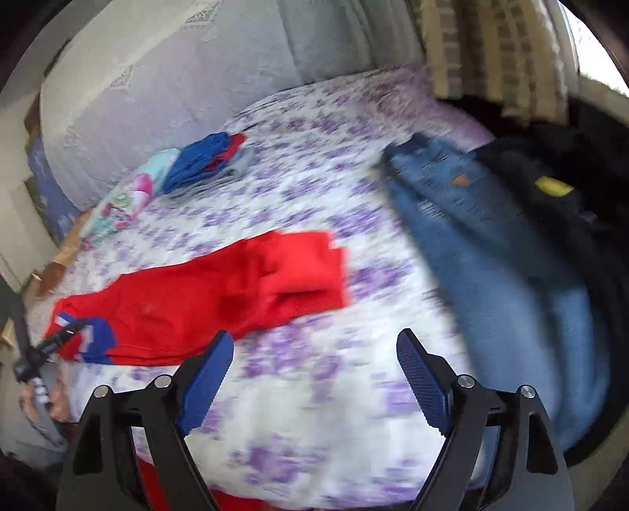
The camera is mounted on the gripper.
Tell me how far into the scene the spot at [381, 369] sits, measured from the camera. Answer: 14.4 cm.
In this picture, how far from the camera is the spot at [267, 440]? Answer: 12.9 cm.
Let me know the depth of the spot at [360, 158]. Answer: 41.7 cm.
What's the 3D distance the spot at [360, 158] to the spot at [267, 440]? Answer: 44.6 cm.
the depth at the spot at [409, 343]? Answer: 9.4 cm.
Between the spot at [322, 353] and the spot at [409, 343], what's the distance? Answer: 8.3 cm.
